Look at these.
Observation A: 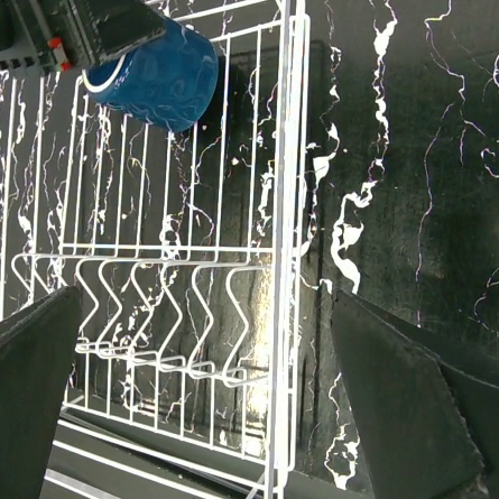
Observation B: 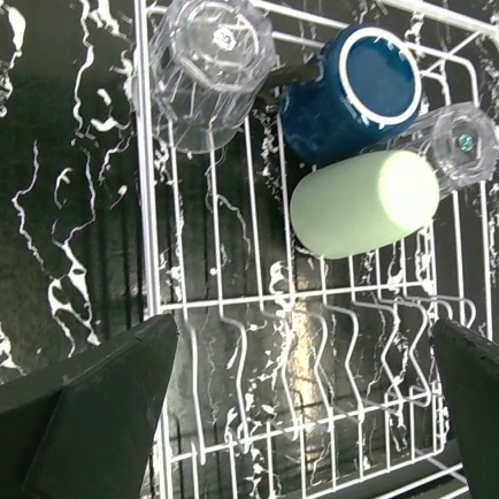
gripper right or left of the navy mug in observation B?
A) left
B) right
A
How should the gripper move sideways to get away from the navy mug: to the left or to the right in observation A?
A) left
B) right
B
